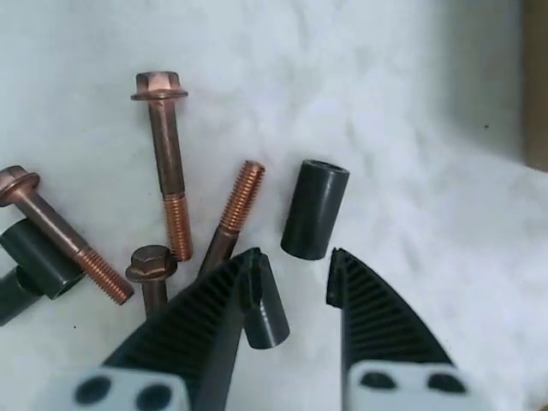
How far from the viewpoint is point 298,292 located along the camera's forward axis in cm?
16.5

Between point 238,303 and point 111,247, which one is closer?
point 238,303

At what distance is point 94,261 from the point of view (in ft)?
0.550

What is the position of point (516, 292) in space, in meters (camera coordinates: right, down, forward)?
(0.092, 0.034, 0.151)

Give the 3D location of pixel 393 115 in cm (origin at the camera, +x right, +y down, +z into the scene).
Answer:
(4.2, -3.4, 14.4)

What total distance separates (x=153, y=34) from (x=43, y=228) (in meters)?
0.092

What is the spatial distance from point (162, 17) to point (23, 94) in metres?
0.071

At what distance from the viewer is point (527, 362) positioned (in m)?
0.156

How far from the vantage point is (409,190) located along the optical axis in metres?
0.149

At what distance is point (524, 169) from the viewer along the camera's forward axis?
14.1cm

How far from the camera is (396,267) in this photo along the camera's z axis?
15.6 cm

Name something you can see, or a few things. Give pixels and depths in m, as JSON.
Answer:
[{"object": "black sleeve", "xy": [315, 208], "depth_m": 0.140}]

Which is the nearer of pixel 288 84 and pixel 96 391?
pixel 96 391

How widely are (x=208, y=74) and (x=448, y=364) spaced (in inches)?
4.98

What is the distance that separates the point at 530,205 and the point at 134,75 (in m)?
0.160

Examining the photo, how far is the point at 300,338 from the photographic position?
170 mm

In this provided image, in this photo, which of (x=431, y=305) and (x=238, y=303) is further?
(x=431, y=305)

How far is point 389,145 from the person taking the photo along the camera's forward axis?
0.480 ft
